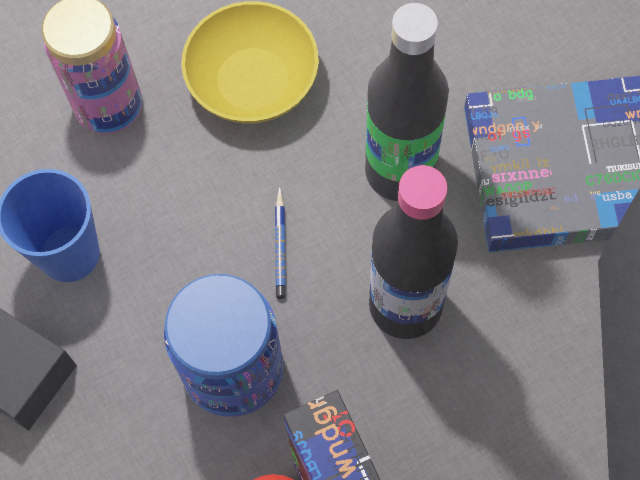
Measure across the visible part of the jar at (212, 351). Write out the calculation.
Actual size ≈ 7.9 cm
Opposite edges: (176, 369), (275, 320)
Size in pixels = √((275 − 176)² + (369 − 320)²) = 110 px
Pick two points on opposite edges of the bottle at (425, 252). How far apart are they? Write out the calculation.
Actual size ≈ 5.7 cm
Opposite edges: (372, 249), (455, 255)
Size in pixels = √((455 − 372)² + (255 − 249)²) = 83 px
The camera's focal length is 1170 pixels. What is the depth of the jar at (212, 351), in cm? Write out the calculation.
Depth = focal length × actual size / size in pixels = 1170 × 7.9 / 110 = 84.0 cm
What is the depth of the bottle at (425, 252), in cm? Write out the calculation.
Depth = focal length × actual size / size in pixels = 1170 × 5.7 / 83 = 80.3 cm
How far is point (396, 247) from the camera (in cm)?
79.4
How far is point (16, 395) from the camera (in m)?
0.885
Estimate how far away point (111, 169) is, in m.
1.001
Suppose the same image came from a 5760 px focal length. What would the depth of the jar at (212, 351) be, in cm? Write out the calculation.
Depth = focal length × actual size / size in pixels = 5760 × 7.9 / 110 = 413.7 cm
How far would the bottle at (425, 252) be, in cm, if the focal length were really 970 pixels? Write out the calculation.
Depth = focal length × actual size / size in pixels = 970 × 5.7 / 83 = 66.6 cm
